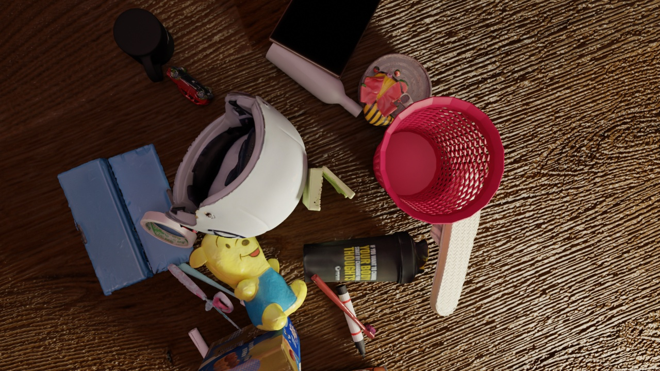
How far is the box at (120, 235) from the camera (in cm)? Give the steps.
Edge pixels: (96, 159), (143, 280)
Actual span across the view ≈ 23.1 cm
Span in the image = √((143 - 96)² + (280 - 159)²) = 130 px
Focal length ≈ 470 px
Depth = focal length · actual span / span in the image = 470 · 23.1 / 130 = 83.5 cm
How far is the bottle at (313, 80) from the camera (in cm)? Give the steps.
Edge pixels: (266, 53), (362, 109)
Actual span across the view ≈ 20.1 cm
Span in the image = √((362 - 266)² + (109 - 53)²) = 111 px
Depth = focal length · actual span / span in the image = 470 · 20.1 / 111 = 85.1 cm
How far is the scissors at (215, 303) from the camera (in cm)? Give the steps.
Edge pixels: (180, 268), (238, 329)
Actual span across the view ≈ 14.5 cm
Span in the image = √((238 - 180)² + (329 - 268)²) = 84 px
Depth = focal length · actual span / span in the image = 470 · 14.5 / 84 = 81.1 cm
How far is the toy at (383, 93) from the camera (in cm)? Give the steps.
Edge pixels: (391, 75), (369, 122)
Actual span across the view ≈ 9.2 cm
Span in the image = √((391 - 369)² + (122 - 75)²) = 52 px
Depth = focal length · actual span / span in the image = 470 · 9.2 / 52 = 83.2 cm
